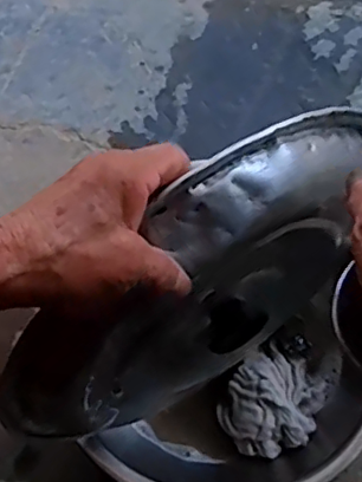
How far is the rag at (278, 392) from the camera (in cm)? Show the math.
Endpoints: (337, 353), (240, 453)
Real span ≈ 13.3 cm
Apparent span = sqrt((337 - 240)^2 + (453 - 353)^2) = 139 px
Focal length ≈ 670 px
Distance from the camera = focal length * real span / apparent span = 670 * 13.3 / 139 = 64.1 cm
